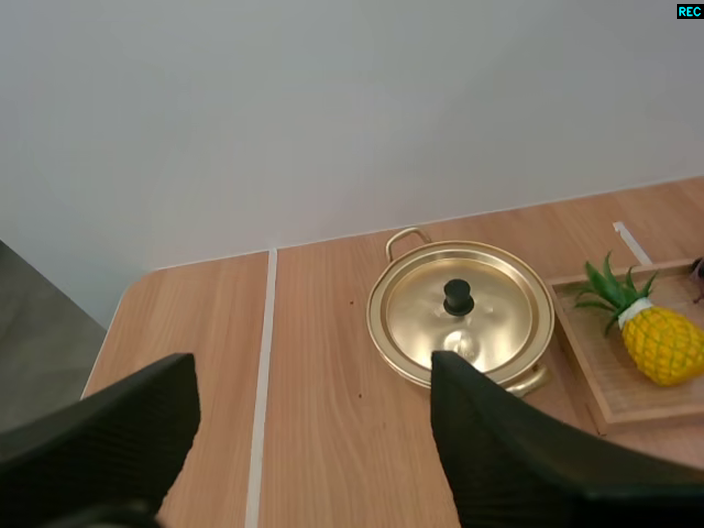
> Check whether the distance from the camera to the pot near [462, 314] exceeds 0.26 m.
yes
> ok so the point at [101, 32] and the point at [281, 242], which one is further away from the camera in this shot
point at [281, 242]
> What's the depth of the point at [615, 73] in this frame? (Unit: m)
0.458
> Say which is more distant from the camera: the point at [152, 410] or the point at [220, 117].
point at [220, 117]
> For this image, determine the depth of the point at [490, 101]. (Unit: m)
0.472
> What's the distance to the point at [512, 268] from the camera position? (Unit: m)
0.420
